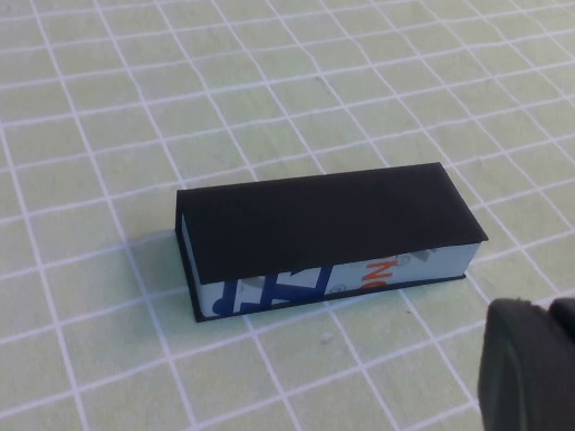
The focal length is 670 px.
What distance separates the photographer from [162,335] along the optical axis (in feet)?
1.195

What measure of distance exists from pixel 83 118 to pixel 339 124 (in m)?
0.184

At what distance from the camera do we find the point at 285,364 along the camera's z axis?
36.3 centimetres

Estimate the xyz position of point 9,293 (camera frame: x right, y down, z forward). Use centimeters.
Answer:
(-15.1, 4.2, 36.9)

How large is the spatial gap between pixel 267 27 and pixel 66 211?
0.254 metres

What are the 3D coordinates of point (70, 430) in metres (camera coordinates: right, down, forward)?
(-0.103, 0.103, 0.325)

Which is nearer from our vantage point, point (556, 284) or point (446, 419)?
point (446, 419)

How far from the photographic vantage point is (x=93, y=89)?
487mm

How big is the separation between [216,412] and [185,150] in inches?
7.51

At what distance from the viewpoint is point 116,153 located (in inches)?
17.67

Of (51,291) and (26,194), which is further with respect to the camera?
(26,194)

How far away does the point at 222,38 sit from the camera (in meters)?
0.552

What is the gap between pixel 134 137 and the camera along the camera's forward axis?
0.462 meters

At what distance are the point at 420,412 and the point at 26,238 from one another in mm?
242

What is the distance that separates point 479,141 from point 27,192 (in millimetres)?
323

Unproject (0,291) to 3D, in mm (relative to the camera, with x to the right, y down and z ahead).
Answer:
(-156, 42, 369)

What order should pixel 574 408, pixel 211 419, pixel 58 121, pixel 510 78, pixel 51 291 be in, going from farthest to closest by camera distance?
pixel 510 78, pixel 58 121, pixel 51 291, pixel 211 419, pixel 574 408

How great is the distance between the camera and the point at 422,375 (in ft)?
1.219

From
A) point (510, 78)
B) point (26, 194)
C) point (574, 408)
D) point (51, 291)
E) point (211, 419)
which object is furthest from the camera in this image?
point (510, 78)

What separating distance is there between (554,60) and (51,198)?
1.444ft

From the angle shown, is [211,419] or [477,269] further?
[477,269]

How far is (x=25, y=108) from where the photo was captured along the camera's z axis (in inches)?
18.28

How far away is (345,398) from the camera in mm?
356
